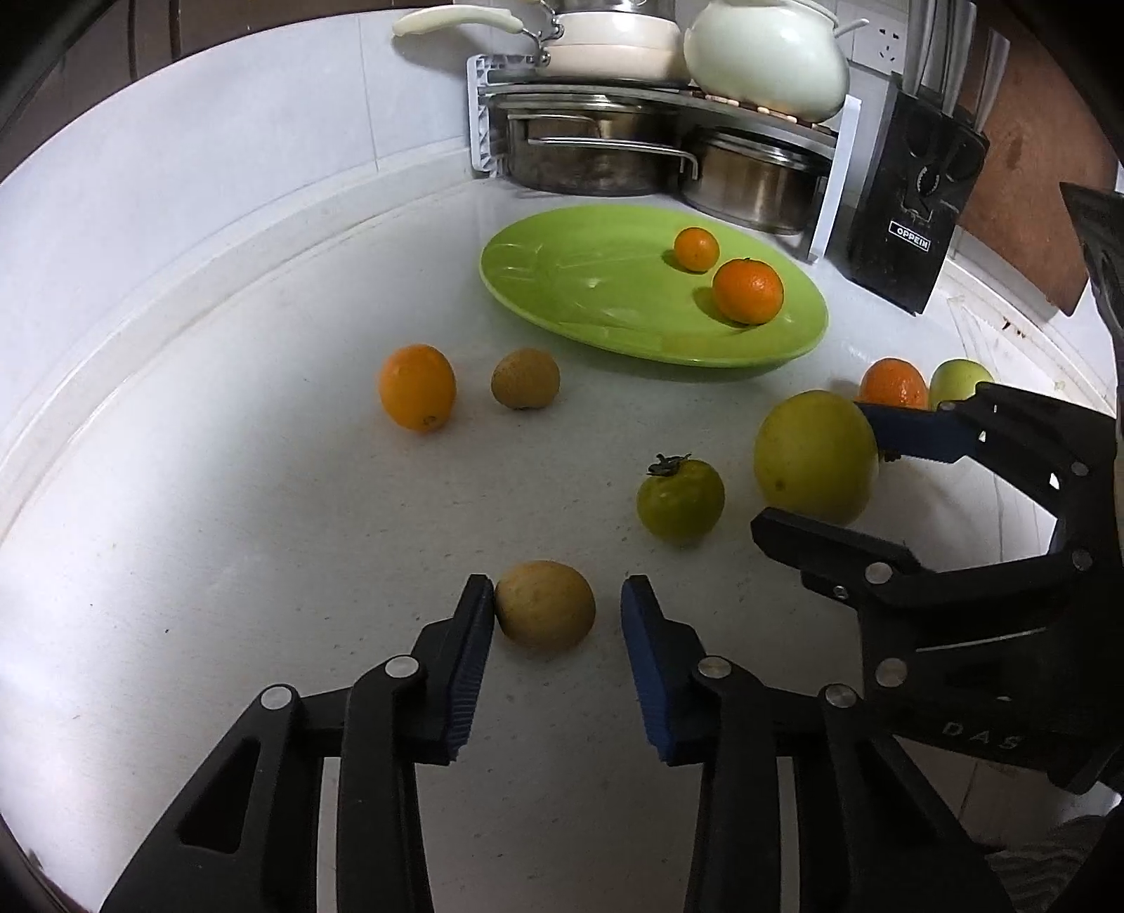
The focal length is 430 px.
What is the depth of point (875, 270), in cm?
27.4
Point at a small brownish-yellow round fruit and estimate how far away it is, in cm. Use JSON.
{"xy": [544, 603], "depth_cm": 10.8}
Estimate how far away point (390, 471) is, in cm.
16.2
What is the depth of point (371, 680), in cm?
6.9
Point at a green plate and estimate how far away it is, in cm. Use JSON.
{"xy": [591, 274], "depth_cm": 25.1}
